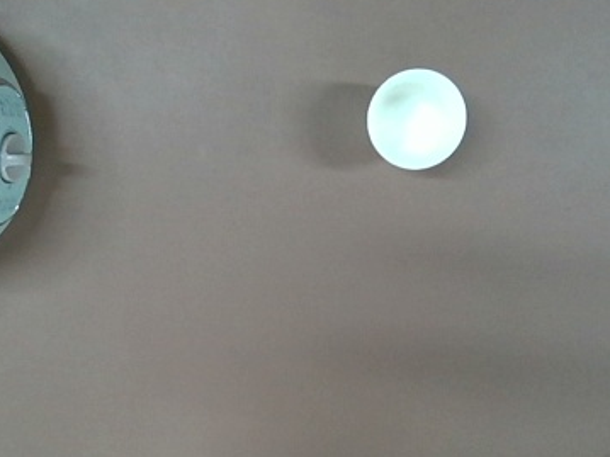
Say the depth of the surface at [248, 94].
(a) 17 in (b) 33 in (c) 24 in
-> c
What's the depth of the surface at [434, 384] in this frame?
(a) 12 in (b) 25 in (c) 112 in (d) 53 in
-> b
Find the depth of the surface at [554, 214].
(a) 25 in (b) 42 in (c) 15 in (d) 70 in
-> a
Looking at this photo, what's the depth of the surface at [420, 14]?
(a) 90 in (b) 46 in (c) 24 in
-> c
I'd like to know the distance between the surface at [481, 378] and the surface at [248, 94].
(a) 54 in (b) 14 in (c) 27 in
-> b
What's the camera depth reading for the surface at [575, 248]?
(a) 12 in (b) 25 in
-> b
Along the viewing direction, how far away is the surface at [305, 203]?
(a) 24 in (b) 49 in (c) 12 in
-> a
